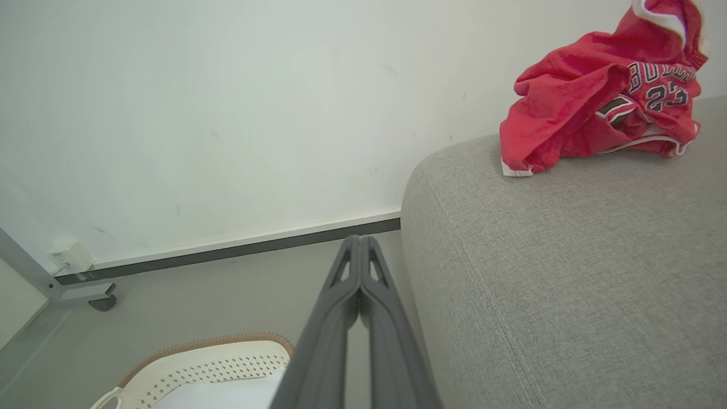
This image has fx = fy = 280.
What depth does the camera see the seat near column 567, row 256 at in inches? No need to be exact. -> 9 inches.
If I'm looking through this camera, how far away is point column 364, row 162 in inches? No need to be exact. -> 28 inches.
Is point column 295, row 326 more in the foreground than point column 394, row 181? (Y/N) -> Y.
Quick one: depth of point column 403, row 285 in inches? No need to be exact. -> 25 inches.
